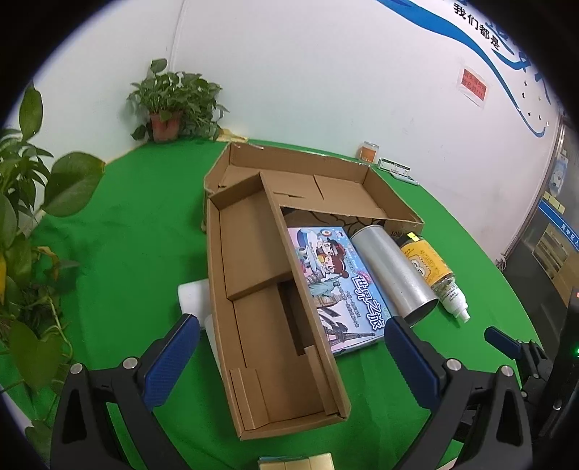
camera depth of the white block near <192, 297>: 7.8 inches
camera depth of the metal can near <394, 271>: 10.0 inches
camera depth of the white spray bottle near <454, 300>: 11.3 inches
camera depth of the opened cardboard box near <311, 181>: 23.3 inches
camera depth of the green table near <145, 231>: 12.7 inches
